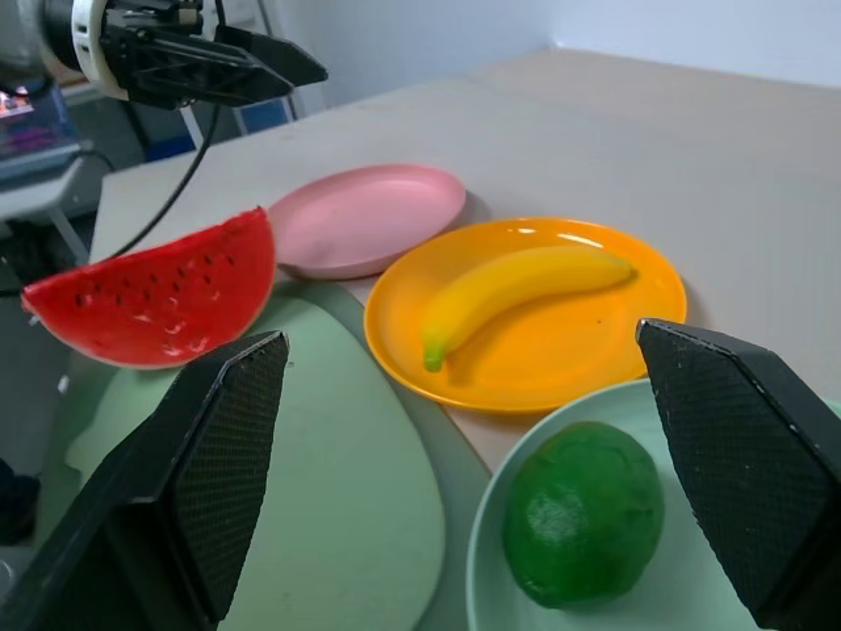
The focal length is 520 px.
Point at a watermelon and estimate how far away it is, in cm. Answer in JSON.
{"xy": [155, 308], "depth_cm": 33.3}
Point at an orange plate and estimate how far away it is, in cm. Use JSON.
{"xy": [549, 351], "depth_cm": 30.4}
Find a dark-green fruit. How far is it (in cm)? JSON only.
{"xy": [582, 529], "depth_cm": 17.6}
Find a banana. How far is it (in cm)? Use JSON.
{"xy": [521, 276], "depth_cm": 33.4}
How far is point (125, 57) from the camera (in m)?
0.295
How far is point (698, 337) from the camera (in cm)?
8.4
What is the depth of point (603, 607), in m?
0.188
